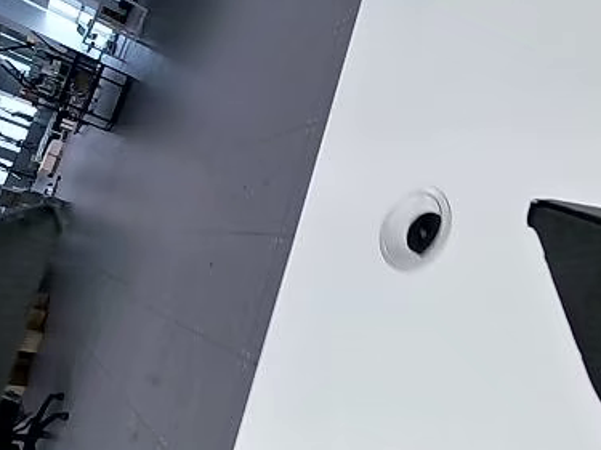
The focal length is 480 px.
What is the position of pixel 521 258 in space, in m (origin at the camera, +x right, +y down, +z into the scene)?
(0.124, 0.019, 0.264)

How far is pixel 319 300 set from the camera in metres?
0.42

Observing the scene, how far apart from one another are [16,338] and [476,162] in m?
0.29

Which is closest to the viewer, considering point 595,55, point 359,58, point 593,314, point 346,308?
point 593,314

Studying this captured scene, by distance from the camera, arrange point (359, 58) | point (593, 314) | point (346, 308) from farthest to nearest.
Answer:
point (359, 58) → point (346, 308) → point (593, 314)

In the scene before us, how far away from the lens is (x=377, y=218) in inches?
15.44

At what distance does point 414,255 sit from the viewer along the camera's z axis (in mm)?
340

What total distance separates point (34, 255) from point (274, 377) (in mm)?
378

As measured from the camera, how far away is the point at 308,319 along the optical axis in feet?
1.41

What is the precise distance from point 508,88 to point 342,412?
25.6 cm

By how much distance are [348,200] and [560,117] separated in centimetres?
20.0

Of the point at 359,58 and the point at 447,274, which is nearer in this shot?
the point at 447,274

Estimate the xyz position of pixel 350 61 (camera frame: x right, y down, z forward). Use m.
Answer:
(0.057, -0.186, 0.541)

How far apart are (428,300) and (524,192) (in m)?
0.09

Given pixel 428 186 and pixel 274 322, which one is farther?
pixel 274 322

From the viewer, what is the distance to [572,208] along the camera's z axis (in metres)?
0.08

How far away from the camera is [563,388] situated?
0.22 metres

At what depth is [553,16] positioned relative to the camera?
1.003 ft

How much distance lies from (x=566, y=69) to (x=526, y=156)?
0.06 m

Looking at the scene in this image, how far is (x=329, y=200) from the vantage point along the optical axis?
46.7cm

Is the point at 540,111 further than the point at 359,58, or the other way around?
the point at 359,58

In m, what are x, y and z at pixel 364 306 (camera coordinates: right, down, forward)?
(0.049, 0.062, 0.369)

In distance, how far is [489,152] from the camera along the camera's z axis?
0.31 meters
